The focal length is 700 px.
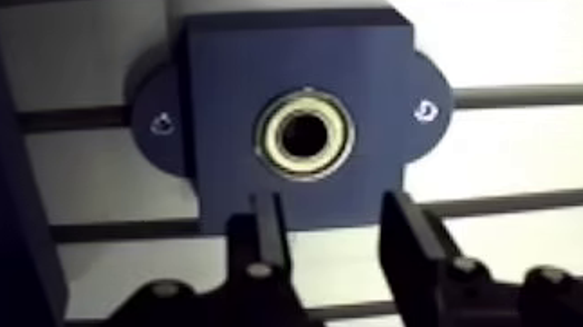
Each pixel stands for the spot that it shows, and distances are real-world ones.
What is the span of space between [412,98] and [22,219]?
0.489ft

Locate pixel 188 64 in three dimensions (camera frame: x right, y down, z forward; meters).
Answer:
(-0.033, -0.032, 0.221)

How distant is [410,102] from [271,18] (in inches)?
2.41

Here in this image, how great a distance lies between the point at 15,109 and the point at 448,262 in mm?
172

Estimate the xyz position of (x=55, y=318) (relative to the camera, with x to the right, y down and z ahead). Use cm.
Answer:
(-9.1, 6.1, 25.5)

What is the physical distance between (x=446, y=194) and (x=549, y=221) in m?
0.06

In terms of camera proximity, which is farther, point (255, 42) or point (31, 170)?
point (31, 170)

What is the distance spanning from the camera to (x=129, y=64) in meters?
0.24

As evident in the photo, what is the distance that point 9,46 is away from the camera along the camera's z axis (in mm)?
231

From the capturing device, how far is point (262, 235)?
15.4 cm

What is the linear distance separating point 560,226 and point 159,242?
0.18 meters

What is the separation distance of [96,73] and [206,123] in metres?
0.05

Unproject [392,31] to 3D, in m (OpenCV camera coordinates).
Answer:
(0.034, -0.043, 0.223)

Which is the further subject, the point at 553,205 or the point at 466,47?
the point at 553,205

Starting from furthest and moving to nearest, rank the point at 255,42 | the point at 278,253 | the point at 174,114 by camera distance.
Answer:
the point at 174,114 → the point at 255,42 → the point at 278,253

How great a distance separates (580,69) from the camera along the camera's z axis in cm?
26.7

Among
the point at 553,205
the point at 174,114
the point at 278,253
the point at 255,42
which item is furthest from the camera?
the point at 553,205

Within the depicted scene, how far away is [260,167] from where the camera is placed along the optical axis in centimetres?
23.8

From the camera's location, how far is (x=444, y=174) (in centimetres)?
28.0

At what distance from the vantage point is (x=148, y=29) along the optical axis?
0.24 metres

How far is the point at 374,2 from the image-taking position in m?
0.24

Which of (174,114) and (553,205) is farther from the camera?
(553,205)

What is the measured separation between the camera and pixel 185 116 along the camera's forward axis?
23.7 cm
